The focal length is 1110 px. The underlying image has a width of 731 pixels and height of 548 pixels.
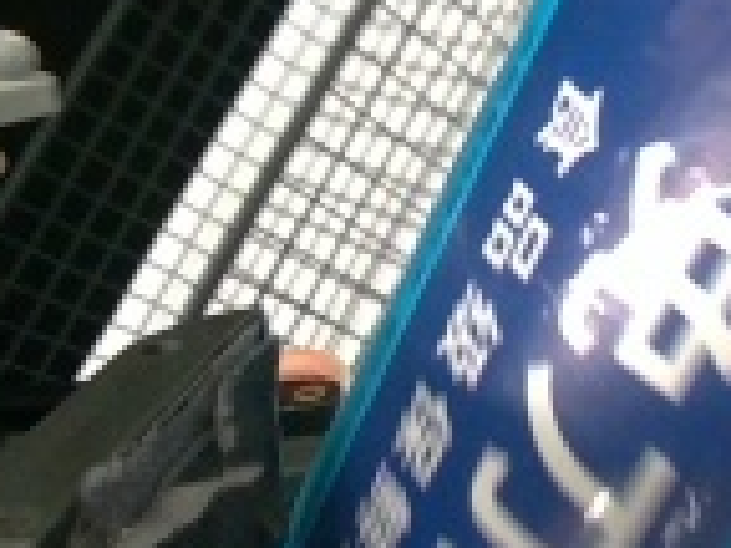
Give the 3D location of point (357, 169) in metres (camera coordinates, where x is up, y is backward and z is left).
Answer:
(0.036, -0.392, 0.001)

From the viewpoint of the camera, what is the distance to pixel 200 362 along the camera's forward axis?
0.297 feet

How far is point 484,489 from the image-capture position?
9.9 cm

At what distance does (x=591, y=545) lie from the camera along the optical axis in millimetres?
92

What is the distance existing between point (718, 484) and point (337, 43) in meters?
0.360

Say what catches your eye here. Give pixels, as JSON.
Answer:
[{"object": "basket mesh", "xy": [378, 27]}]

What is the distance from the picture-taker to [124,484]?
7.7 centimetres

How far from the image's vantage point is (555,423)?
93mm

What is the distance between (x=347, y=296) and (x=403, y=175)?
45mm

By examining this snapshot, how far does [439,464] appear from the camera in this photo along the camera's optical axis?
0.103 m

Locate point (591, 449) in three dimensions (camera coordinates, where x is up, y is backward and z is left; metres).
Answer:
(-0.015, -0.091, -0.019)

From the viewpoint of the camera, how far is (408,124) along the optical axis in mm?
384

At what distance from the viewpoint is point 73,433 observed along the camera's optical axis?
0.266 ft

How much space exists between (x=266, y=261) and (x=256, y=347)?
312 mm
